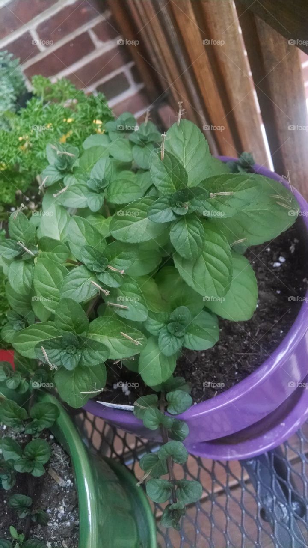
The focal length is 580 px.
The red brick at (62,57) is how far from the camera? In m, please. A rough figure will do. Answer: Depth: 1.4 metres.
